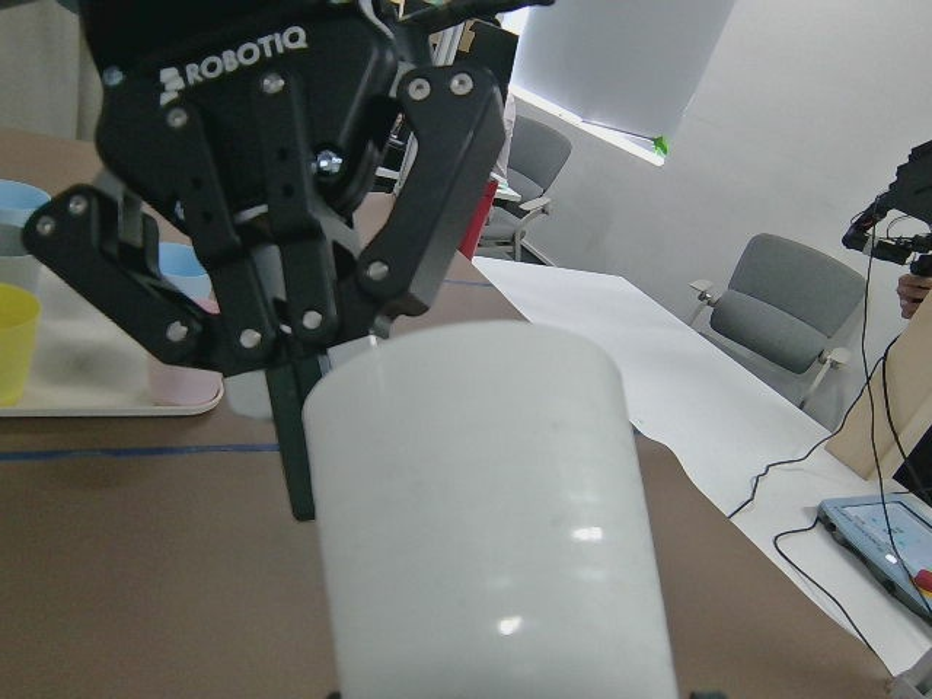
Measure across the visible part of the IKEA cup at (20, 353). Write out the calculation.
Actual size ≈ 8.9 cm
Edges: (20, 289), (20, 399)
Apparent size = 399 - 289 = 110 px
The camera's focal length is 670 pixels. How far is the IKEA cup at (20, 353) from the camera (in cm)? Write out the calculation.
Distance = focal length × actual size / apparent size = 670 × 8.9 / 110 = 54.2 cm
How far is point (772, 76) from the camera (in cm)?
281.0
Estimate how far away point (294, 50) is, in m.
0.166
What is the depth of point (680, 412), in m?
1.196
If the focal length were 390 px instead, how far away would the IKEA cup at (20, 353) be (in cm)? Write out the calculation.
Distance = focal length × actual size / apparent size = 390 × 8.9 / 110 = 31.6 cm
